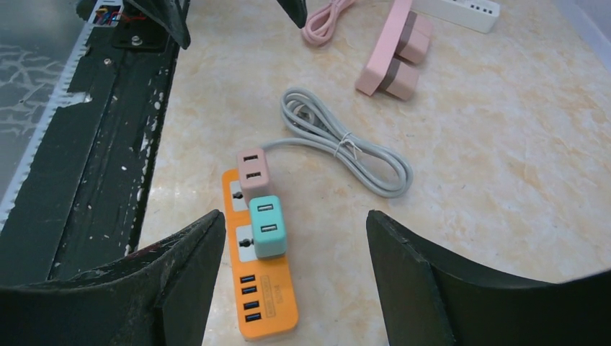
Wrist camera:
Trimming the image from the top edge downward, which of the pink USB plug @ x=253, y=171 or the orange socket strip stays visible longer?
the orange socket strip

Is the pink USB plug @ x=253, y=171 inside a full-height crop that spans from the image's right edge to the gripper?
no

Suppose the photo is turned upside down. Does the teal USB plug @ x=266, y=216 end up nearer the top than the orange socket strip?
no

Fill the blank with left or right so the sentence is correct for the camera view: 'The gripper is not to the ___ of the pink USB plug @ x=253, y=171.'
left

